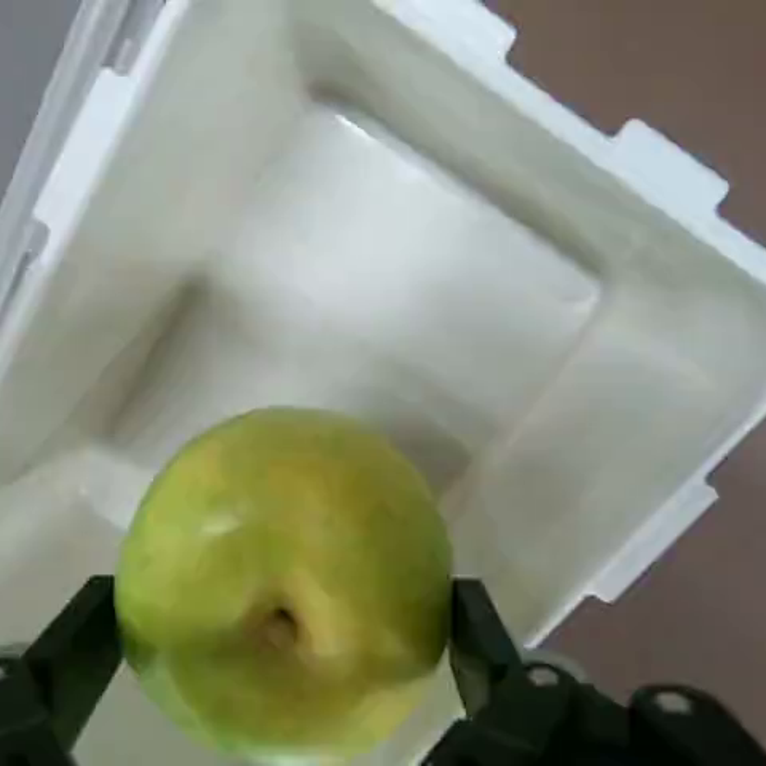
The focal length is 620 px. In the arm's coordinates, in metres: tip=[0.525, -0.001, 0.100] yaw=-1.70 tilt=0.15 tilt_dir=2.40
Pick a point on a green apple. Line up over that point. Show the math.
Green apple: at (281, 578)
Where the gripper would land: (289, 592)
Gap right in the picture ≈ 0.004 m
Gap up in the picture ≈ 0.024 m
Picture right, in the arm's axes = (cos(yaw), sin(yaw)) = (cos(-1.70), sin(-1.70)) = (-0.129, -0.992)
Picture up, in the arm's axes = (-sin(yaw), cos(yaw)) = (0.992, -0.129)
Move = gap right · picture right + gap up · picture up = 0.004 · (-0.129, -0.992) + 0.024 · (0.992, -0.129) = (0.023, -0.007) m
New position = tip + move = (0.525, -0.001) + (0.023, -0.007) = (0.548, -0.008) m
Distance to move = √(0.023² + (-0.007)²) = 0.024 m
Lined up to begin with (within 0.02 m)? 0.024 ≥ 0.02, so no
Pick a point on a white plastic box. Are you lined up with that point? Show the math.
White plastic box: at (701, 321)
Where the gripper would land: (289, 592)
Gap right in the picture ≈ 0.101 m
Gap up in the picture ≈ 0.066 m
Picture right, in the arm's axes = (cos(yaw), sin(yaw)) = (cos(-1.70), sin(-1.70)) = (-0.129, -0.992)
Picture up, in the arm's axes = (-sin(yaw), cos(yaw)) = (0.992, -0.129)
Move = gap right · picture right + gap up · picture up = 0.101 · (-0.129, -0.992) + 0.066 · (0.992, -0.129) = (0.052, -0.109) m
New position = tip + move = (0.525, -0.001) + (0.052, -0.109) = (0.577, -0.110) m
Distance to move = √(0.052² + (-0.109)²) = 0.121 m
Lined up (within 0.02 m)? 0.121 ≥ 0.02, so no
